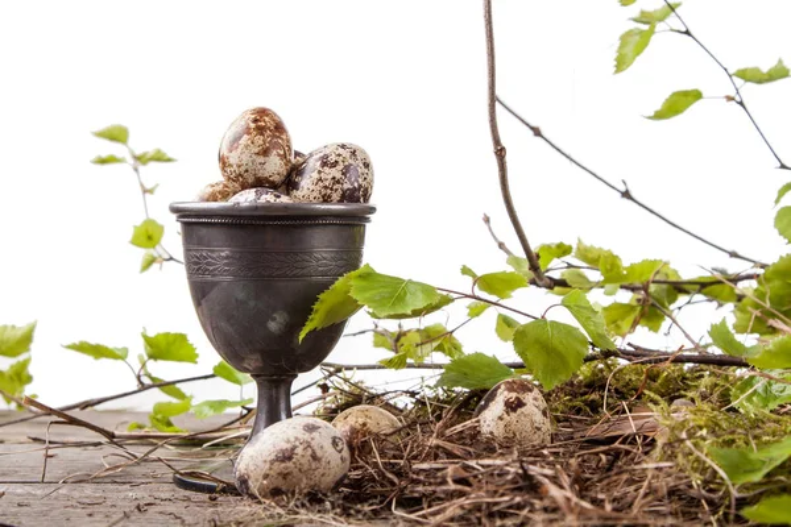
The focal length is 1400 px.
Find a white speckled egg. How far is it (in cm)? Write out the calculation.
Position in the image: (292, 459)
Edge pixels: (234, 473), (347, 447)
Size in pixels = sqrt((347 - 234)^2 + (473 - 447)^2) = 116 px
Actual size: about 3.2 cm
Depth = focal length * actual size / size in pixels = 1400 * 3.2 / 116 = 38.6 cm
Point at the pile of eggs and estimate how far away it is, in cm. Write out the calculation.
Position in the image: (285, 166)
Edge pixels: (219, 157), (372, 178)
Size in pixels = sqrt((372 - 219)^2 + (178 - 157)^2) = 154 px
Actual size: about 4.8 cm
Depth = focal length * actual size / size in pixels = 1400 * 4.8 / 154 = 43.6 cm
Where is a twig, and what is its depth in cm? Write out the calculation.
Position in the image: (626, 190)
Edge pixels: (497, 100), (763, 266)
Size in pixels = sqrt((763 - 497)^2 + (266 - 100)^2) = 314 px
Actual size: about 10.8 cm
Depth = focal length * actual size / size in pixels = 1400 * 10.8 / 314 = 48.2 cm
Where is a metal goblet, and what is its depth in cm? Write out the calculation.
Position in the image: (268, 287)
Edge pixels: (215, 490), (281, 203)
Size in pixels = sqrt((281 - 215)^2 + (490 - 203)^2) = 294 px
Actual size: about 8.9 cm
Depth = focal length * actual size / size in pixels = 1400 * 8.9 / 294 = 42.4 cm
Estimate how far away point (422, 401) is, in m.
0.47
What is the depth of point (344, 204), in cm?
41.8
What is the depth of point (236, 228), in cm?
41.8
